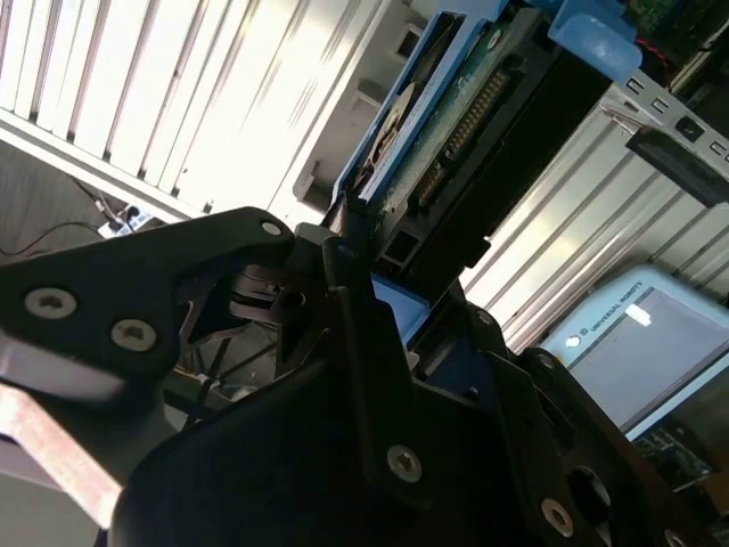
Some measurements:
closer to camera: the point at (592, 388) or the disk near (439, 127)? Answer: The disk near (439, 127)
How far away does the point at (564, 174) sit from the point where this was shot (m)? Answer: 0.487 metres
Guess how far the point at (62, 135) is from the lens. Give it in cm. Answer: 48.4 centimetres
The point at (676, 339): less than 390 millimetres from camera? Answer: No
